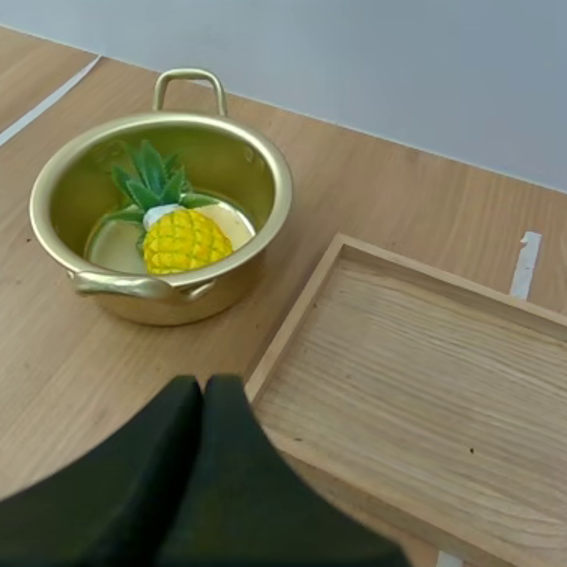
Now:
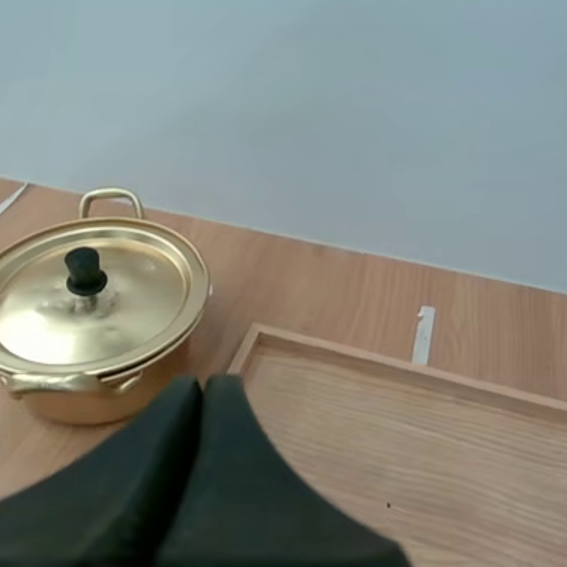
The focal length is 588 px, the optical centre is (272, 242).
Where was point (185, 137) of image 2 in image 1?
[276, 14]
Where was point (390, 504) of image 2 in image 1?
[473, 450]
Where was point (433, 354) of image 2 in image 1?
[535, 287]
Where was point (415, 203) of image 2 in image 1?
[537, 112]
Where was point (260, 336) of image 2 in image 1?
[344, 248]
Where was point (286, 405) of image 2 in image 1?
[367, 327]
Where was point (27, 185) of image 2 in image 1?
[101, 58]
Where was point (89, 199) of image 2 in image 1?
[166, 78]
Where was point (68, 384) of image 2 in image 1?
[137, 288]
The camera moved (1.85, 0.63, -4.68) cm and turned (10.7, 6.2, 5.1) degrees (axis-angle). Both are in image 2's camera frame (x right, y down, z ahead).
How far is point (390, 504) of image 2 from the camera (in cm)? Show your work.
Match in image 1: (473, 450)
Lens distortion: small
Without the rotation = (473, 450) rotated by (-10.7, -6.2, -5.1) degrees = (441, 556)
Parallax in y = 556 - 504 = 52 px
Pixels from centre = 556 - 242 = 314 px
Depth = (focal length * move down - pixels from centre * move ahead) / parallax = (588 * 0.63 - 314 * (-4.68)) / 52 = (370.44 - (-1469.52)) / 52 = 1839.96 / 52 = 35.4 cm
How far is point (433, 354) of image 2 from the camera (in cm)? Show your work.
Match in image 1: (535, 287)
Lens distortion: small
Without the rotation = (535, 287) rotated by (-10.7, -6.2, -5.1) degrees = (476, 375)
Parallax in x = 476 - 433 = 43 px
Pixels from centre = 476 - 272 = 204 px
Depth = (focal length * move right - pixels from centre * move ahead) / parallax = (588 * 1.85 - 204 * (-4.68)) / 43 = (1087.8 - (-954.72)) / 43 = 2042.52 / 43 = 47.5 cm
